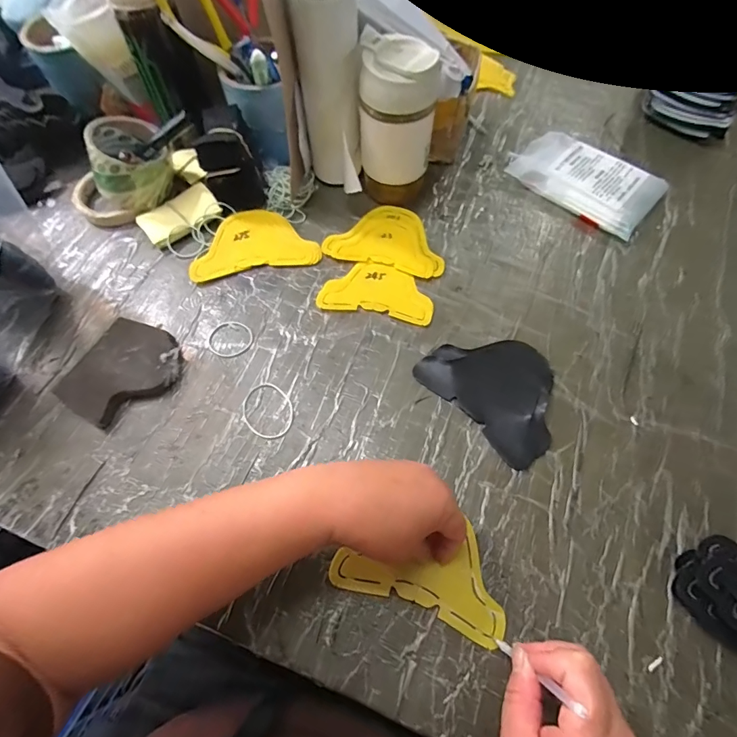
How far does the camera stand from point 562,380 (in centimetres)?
41.2

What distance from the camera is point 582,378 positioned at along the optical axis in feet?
1.354

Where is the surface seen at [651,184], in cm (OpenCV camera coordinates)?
(34.7, -22.6, 49.7)

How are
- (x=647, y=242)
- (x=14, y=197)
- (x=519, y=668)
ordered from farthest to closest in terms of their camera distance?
(x=647, y=242), (x=14, y=197), (x=519, y=668)

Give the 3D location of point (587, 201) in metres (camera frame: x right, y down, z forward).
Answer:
(0.268, -0.204, 0.496)

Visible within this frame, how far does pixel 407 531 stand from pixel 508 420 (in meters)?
0.169

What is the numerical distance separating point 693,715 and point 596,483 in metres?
0.169

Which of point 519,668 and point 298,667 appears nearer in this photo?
point 519,668

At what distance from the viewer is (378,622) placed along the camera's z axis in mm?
318

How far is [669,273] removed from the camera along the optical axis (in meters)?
0.469

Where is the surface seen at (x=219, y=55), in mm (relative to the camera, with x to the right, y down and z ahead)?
(-165, -345, 454)

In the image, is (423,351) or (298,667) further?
(423,351)

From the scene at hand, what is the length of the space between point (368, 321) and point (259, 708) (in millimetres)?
355

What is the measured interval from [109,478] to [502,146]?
62.1 cm

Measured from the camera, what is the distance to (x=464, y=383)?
0.410m

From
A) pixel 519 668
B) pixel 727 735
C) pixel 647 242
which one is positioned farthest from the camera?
pixel 647 242

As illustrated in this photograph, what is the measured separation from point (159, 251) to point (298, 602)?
0.419 metres

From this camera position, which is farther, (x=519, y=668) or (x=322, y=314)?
(x=322, y=314)

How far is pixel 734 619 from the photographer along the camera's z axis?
284mm

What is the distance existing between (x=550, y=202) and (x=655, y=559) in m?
0.413

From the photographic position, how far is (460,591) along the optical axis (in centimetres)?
32.4

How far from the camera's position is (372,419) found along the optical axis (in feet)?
1.305

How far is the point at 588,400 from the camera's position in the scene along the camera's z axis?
0.401 metres
